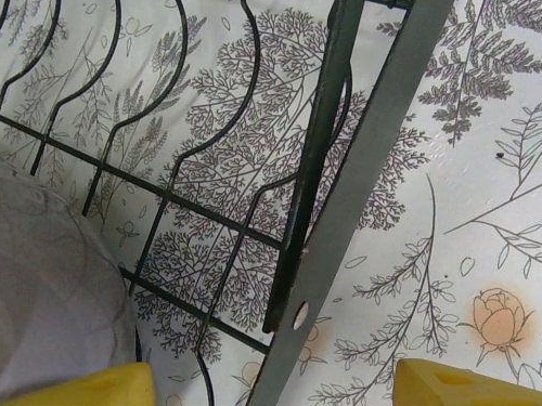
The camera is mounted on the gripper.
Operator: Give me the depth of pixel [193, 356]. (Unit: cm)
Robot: 18 cm
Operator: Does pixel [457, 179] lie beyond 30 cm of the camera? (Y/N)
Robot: N
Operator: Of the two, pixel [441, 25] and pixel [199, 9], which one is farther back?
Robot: pixel [199, 9]
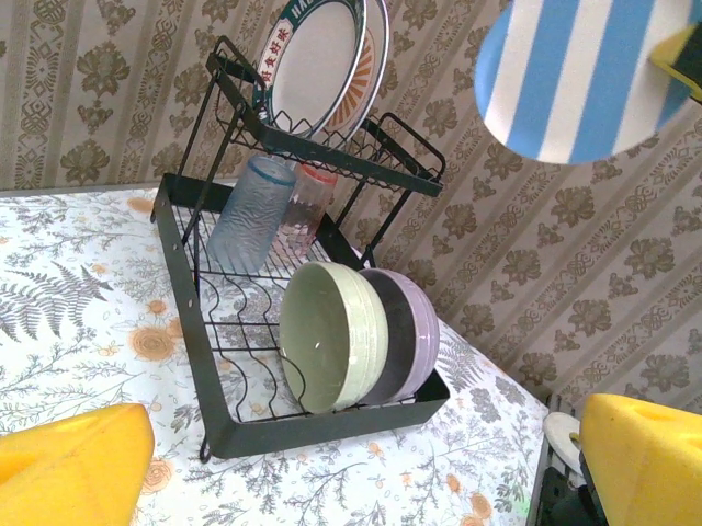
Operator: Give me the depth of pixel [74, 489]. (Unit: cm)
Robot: 7 cm
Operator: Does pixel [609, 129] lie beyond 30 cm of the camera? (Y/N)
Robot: Y
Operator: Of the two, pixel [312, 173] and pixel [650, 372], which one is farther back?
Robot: pixel [650, 372]
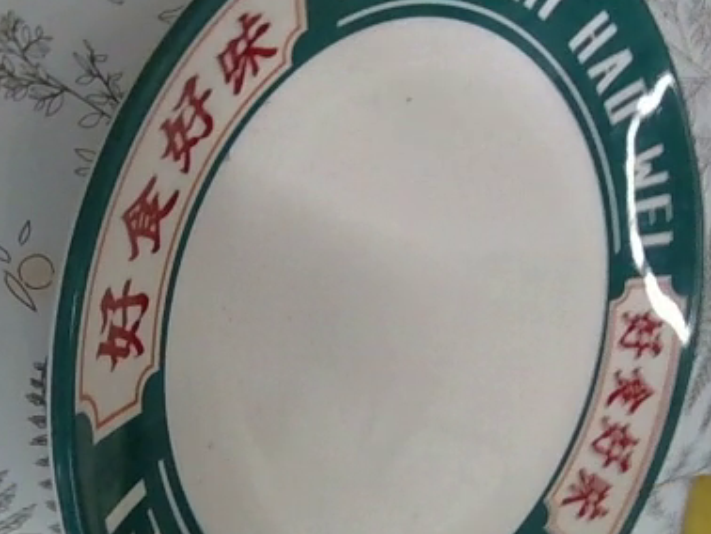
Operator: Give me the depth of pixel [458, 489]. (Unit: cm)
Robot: 21 cm
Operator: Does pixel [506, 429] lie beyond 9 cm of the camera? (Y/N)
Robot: Y
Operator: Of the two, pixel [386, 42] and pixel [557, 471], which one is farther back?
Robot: pixel [557, 471]
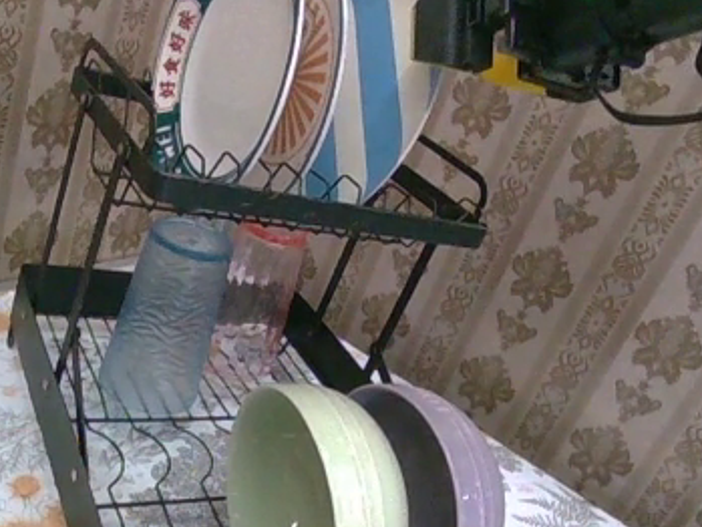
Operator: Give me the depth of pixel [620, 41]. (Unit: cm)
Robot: 43 cm
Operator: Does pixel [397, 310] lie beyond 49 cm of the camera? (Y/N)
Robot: Y
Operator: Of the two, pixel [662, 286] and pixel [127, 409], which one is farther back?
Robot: pixel [662, 286]
